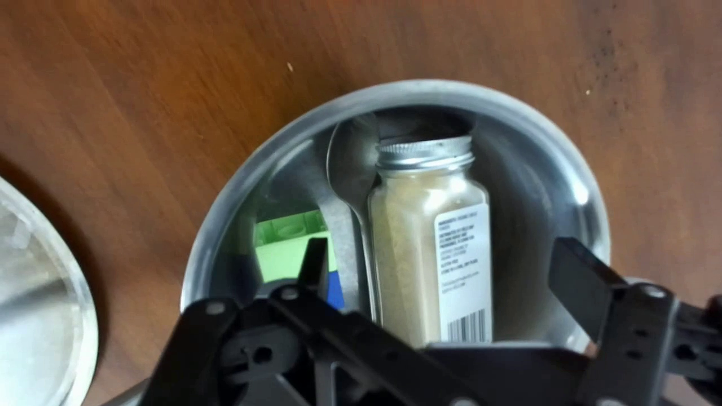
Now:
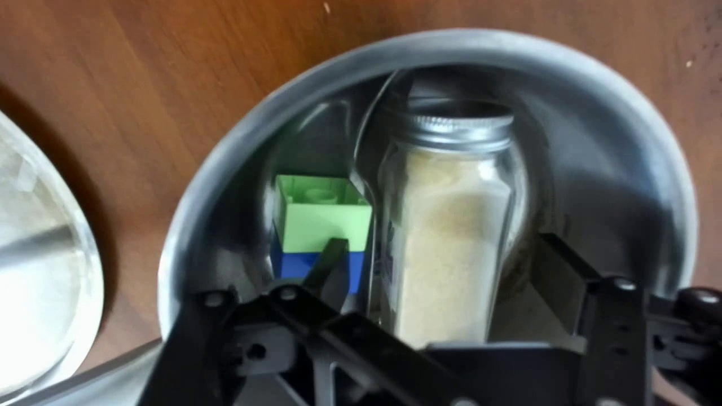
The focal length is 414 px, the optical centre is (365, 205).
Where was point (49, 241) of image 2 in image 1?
[43, 294]
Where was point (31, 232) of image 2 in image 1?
[26, 286]
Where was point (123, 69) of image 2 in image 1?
[113, 130]
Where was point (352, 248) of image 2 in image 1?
[330, 268]
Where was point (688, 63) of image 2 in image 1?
[587, 92]
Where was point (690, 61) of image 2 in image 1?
[588, 90]
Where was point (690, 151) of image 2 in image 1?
[601, 162]
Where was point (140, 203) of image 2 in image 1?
[130, 250]
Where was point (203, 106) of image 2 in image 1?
[186, 157]
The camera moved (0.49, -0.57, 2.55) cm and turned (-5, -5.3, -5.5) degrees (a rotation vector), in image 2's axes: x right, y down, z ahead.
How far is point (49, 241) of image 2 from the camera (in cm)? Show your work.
Match in image 1: (43, 294)
Lens distortion: small
With the camera's turn undone = (43, 294) rotated by (5, 5.3, 5.5) degrees = (99, 225)
Parallax in x = 99 - 49 = 50 px
Pixels from centre = 99 - 365 = -266 px
Depth = (focal length * move right - pixels from centre * move ahead) / parallax = (414 * 0.49 - (-266) * 2.55) / 50 = (202.86 - (-678.3)) / 50 = 881.16 / 50 = 17.6 cm
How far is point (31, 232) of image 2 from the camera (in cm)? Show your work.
Match in image 1: (26, 286)
Lens distortion: small
With the camera's turn undone = (26, 286) rotated by (5, 5.3, 5.5) degrees = (84, 216)
Parallax in x = 84 - 31 = 53 px
Pixels from centre = 84 - 365 = -281 px
Depth = (focal length * move right - pixels from centre * move ahead) / parallax = (414 * 0.49 - (-281) * 2.55) / 53 = (202.86 - (-716.55)) / 53 = 919.41 / 53 = 17.3 cm
